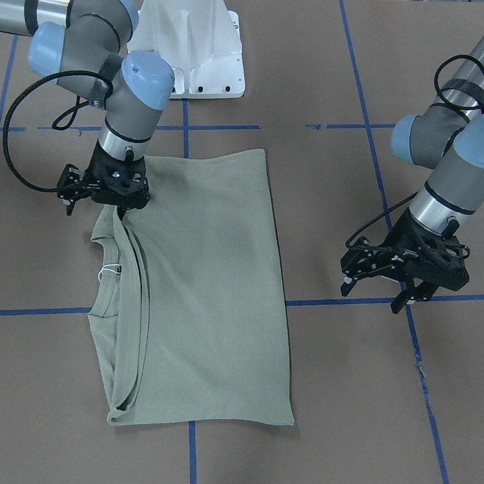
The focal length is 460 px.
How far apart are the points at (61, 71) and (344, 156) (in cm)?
60.1
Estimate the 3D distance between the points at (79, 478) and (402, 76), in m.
1.054
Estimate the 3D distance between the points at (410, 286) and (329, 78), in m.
0.577
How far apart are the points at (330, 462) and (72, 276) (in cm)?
54.1
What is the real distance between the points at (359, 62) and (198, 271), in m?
0.652
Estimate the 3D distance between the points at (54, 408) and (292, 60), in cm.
89.6
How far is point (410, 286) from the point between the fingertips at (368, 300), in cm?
7.5
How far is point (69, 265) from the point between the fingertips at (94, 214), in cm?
10.4
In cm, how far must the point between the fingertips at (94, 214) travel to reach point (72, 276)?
12.0
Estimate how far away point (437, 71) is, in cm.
110.0
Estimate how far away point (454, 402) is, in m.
0.783
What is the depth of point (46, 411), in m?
0.752
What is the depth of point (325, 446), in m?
0.750
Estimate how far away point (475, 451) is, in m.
0.754
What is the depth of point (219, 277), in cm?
85.1
